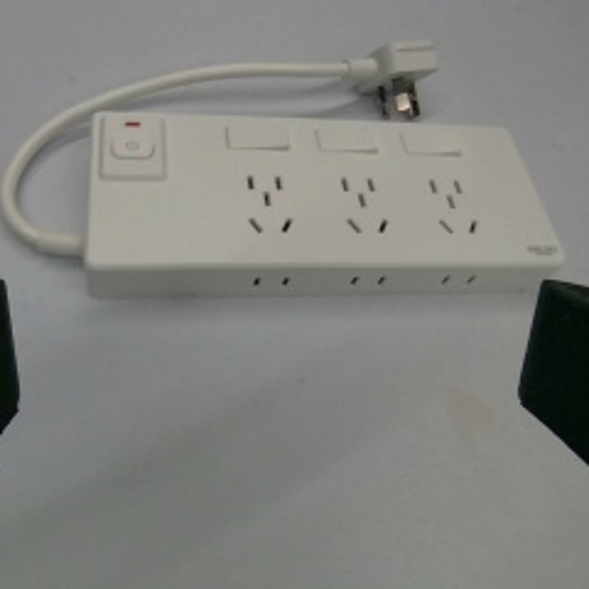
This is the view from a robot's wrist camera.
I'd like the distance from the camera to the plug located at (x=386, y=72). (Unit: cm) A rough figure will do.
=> 28 cm
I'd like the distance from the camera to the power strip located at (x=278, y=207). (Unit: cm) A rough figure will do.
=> 23 cm
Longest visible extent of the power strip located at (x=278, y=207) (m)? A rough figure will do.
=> 0.21 m
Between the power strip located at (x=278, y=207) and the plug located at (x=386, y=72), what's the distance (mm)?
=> 114 mm
